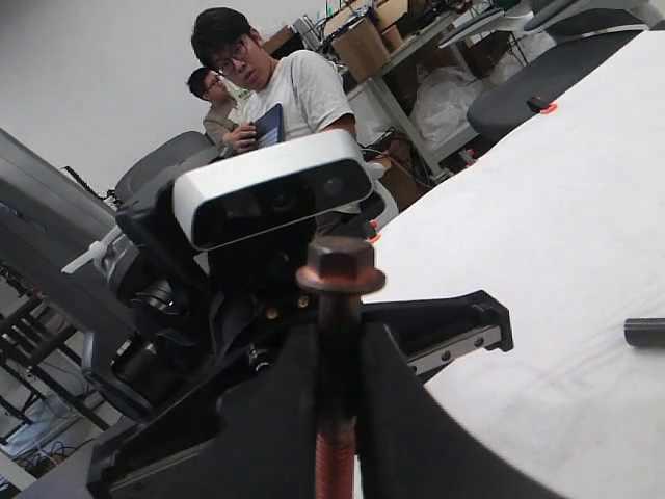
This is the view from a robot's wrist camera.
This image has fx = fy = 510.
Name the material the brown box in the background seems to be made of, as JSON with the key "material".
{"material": "cardboard"}
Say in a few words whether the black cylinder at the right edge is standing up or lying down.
lying down
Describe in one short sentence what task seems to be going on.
A robot gripper is holding a copper-coloured bolt over a white-covered table.
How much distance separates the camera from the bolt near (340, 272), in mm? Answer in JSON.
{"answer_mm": 103}
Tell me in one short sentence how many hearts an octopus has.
An octopus has three hearts.
